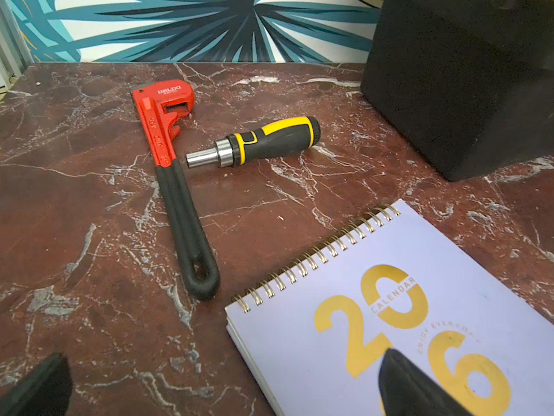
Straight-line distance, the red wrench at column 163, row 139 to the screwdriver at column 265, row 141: 87 mm.
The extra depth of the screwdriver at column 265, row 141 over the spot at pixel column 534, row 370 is 68 mm.
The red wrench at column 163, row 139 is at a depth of 254 mm.
